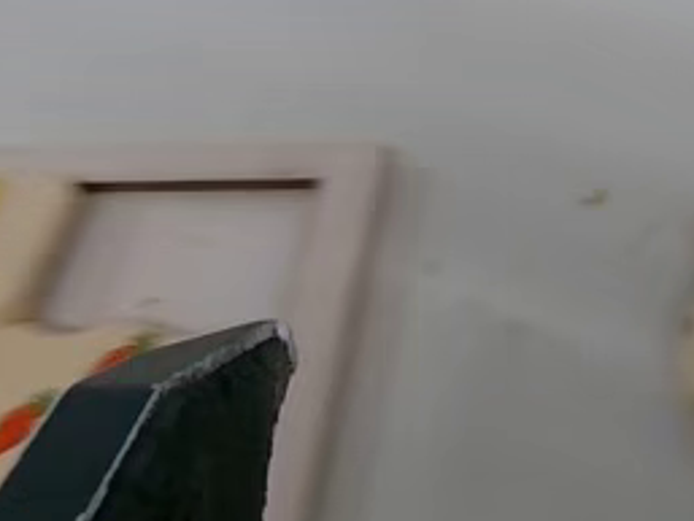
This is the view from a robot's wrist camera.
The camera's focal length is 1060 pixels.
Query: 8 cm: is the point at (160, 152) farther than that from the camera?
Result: Yes
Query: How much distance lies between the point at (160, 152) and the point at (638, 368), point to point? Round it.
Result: About 9 cm
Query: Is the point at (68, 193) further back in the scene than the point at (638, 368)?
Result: Yes
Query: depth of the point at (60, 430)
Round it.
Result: About 7 cm
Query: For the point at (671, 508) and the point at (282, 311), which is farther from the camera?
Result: The point at (282, 311)
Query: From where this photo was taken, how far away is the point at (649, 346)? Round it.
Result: About 14 cm
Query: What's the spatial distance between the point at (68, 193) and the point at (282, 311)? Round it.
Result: About 5 cm
